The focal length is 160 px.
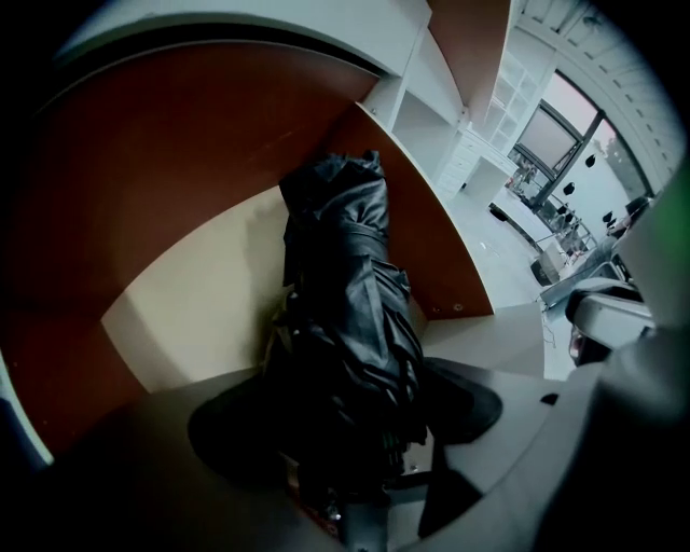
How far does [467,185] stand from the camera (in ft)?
6.21

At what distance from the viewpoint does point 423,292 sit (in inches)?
8.29

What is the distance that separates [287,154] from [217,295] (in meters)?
0.13

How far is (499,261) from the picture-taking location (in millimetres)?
1172

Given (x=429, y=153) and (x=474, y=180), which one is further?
(x=474, y=180)

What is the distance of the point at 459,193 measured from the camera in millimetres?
1809

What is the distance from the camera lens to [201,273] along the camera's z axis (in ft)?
0.33

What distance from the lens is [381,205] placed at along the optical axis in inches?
4.63

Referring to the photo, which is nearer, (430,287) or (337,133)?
(337,133)

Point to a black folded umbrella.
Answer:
(345,291)

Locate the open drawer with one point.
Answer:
[183,303]

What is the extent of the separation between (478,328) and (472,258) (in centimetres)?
9.3

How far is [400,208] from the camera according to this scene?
15.1 cm

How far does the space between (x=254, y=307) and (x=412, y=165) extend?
17.5cm

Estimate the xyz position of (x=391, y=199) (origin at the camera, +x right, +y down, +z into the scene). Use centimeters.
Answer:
(4.4, -7.8, 15.0)

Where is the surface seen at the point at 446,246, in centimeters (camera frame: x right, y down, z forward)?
(9.9, -3.2, 14.8)

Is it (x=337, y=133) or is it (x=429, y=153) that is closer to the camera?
(x=337, y=133)

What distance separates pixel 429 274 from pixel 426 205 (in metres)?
0.08

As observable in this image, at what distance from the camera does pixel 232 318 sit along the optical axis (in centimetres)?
10.6
